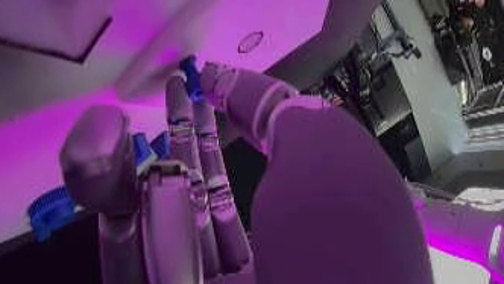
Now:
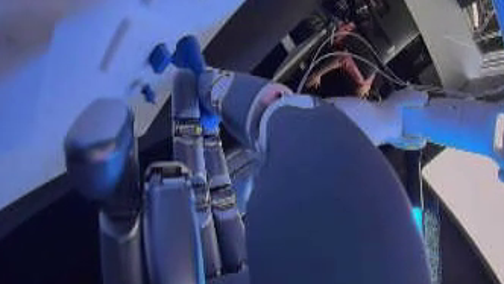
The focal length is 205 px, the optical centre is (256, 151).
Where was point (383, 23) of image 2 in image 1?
[378, 98]
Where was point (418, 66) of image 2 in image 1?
[405, 136]
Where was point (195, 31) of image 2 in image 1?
hidden
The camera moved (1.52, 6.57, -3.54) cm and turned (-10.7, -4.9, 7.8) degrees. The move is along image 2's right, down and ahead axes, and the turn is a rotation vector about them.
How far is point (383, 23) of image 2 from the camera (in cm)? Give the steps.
Match in image 1: (378, 98)
Lens distortion: too large to triangulate
Estimated depth ≈ 111.9 cm
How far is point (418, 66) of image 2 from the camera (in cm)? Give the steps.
Match in image 1: (405, 136)
Lens distortion: too large to triangulate
Estimated depth ≈ 225.8 cm
